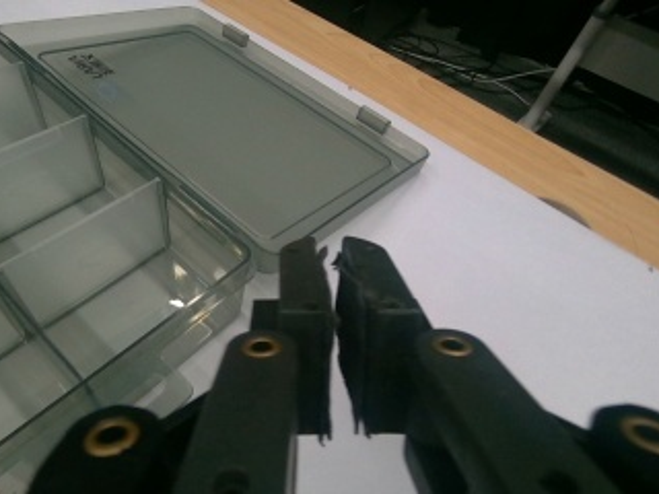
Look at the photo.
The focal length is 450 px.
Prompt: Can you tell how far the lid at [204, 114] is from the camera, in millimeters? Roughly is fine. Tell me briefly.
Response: It's 254 millimeters away.

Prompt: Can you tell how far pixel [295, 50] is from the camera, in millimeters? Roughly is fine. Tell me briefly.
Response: It's 358 millimeters away.

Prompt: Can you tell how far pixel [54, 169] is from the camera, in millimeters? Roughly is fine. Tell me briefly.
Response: It's 177 millimeters away.

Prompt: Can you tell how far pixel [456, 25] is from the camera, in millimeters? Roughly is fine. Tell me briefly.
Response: It's 1895 millimeters away.

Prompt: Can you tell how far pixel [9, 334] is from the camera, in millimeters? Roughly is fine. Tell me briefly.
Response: It's 143 millimeters away.

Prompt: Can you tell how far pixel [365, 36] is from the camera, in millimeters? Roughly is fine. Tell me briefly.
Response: It's 1446 millimeters away.

